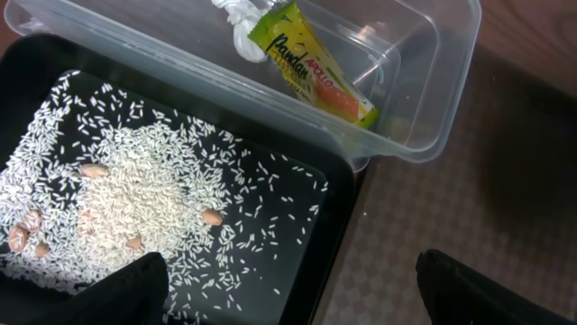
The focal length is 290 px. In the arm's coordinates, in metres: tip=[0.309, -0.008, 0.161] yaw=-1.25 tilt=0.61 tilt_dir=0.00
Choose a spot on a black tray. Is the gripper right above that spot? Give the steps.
Black tray: at (42, 55)
Going straight down, the gripper lands at: (246, 222)
Offset right in the image ≈ -0.157 m
Offset up in the image ≈ 0.126 m
Image right, in the arm's axes = (cos(yaw), sin(yaw)) = (cos(-1.25), sin(-1.25)) = (0.315, -0.949)
Image up, in the arm's axes = (-sin(yaw), cos(yaw)) = (0.949, 0.315)
Move = offset right * image right + offset up * image up = -0.157 * (0.315, -0.949) + 0.126 * (0.949, 0.315) = (0.070, 0.189) m
Target = tip + move = (0.309, -0.008) + (0.070, 0.189) = (0.379, 0.181) m
Distance to move = sqrt(0.070^2 + 0.189^2) = 0.202 m
Lined up (within 0.02 m)? 0.202 >= 0.02, so no
